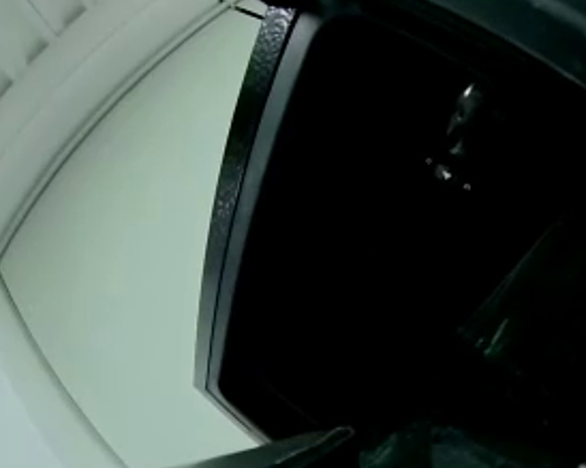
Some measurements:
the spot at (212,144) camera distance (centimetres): 127.4
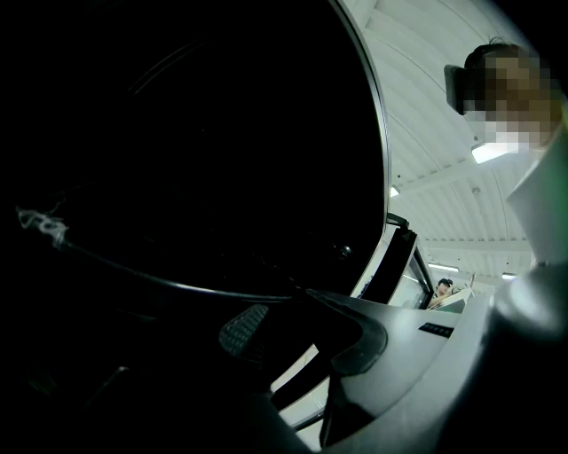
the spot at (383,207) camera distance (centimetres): 15.1
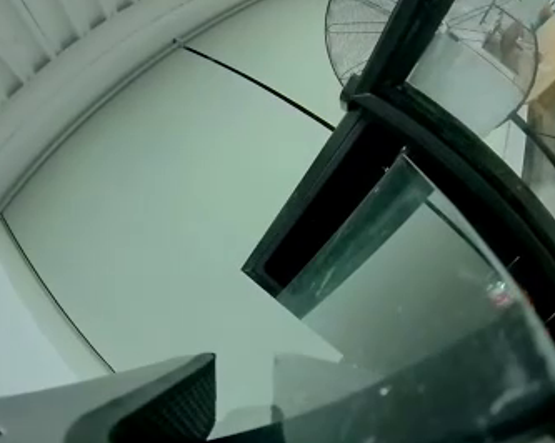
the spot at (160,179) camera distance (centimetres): 120.5
